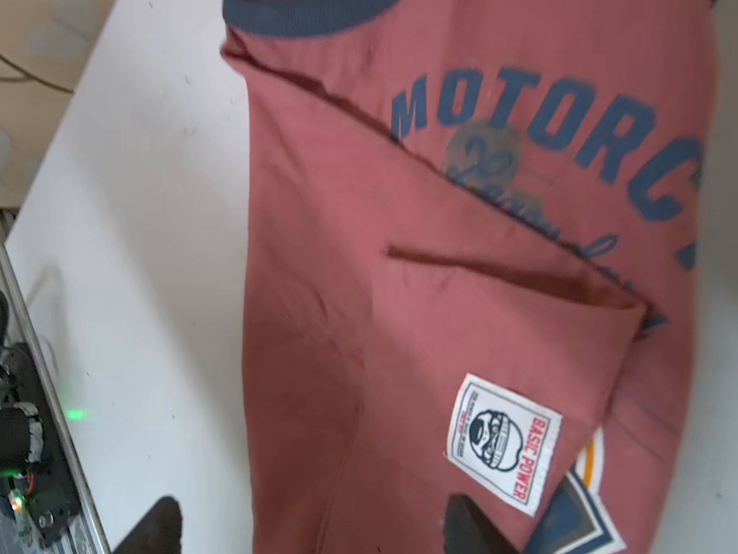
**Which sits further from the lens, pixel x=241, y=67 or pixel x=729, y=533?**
Pixel x=241, y=67.

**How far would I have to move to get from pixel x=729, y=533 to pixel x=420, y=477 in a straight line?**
114 mm.

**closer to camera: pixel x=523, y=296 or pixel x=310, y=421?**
Pixel x=523, y=296.

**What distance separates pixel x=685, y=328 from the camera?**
153 mm.

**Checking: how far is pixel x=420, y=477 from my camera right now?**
203 mm.

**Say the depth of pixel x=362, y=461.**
221 mm.

